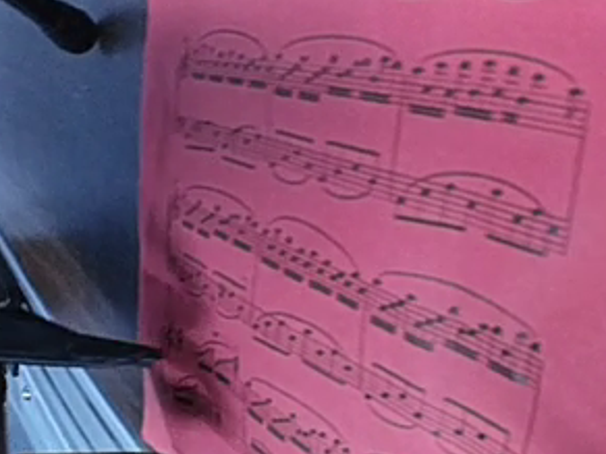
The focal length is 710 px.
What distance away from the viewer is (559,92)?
11.1 cm

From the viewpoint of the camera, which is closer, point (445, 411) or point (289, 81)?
point (445, 411)

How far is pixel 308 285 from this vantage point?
174mm

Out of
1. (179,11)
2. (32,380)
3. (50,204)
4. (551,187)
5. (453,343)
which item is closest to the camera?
(551,187)

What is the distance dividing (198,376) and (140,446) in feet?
0.283

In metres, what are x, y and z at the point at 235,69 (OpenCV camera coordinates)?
(-0.020, -0.044, 0.197)

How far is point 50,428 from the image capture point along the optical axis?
1.347ft

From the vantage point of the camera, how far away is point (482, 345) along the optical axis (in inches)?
5.09

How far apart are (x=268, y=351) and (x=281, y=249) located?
3.0 centimetres

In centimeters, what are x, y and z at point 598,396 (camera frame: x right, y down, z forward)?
(4.9, 2.8, 10.8)

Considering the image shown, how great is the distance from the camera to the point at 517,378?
12.2 cm

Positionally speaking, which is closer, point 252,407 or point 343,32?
point 343,32

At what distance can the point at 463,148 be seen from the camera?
130 millimetres

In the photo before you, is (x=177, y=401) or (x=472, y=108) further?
(x=177, y=401)

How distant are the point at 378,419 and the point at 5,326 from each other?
0.378 ft

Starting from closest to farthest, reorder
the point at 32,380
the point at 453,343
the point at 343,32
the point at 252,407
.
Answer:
the point at 453,343 → the point at 343,32 → the point at 252,407 → the point at 32,380

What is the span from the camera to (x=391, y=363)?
0.151 m

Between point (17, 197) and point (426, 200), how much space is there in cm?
37.4

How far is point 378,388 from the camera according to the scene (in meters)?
0.156

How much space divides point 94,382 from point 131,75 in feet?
0.521

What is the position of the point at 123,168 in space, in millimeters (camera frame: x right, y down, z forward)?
(-71, -23, 272)

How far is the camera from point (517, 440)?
0.122 metres

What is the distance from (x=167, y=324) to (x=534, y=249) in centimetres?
16.2
